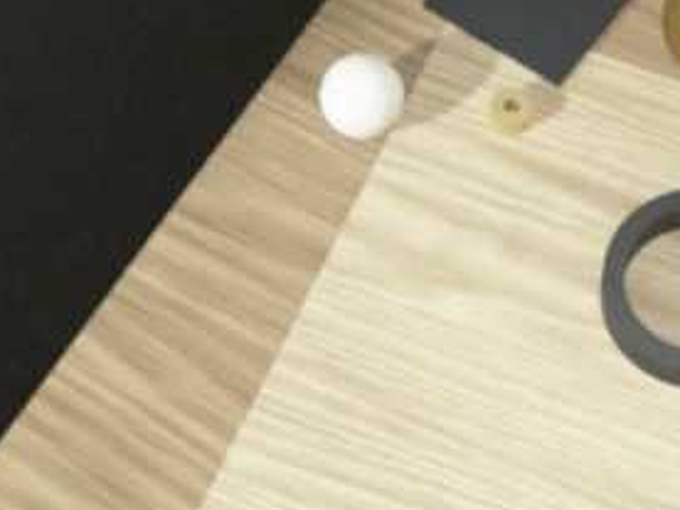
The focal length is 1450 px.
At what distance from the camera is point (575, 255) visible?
72.2 centimetres

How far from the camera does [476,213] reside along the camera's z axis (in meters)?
0.739

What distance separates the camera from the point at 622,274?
0.689 metres

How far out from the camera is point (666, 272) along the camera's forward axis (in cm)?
71.3

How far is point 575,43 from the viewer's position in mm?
769

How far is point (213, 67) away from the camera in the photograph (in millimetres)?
1277

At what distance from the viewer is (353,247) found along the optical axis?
0.739 metres

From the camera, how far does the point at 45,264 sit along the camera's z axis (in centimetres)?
118.6
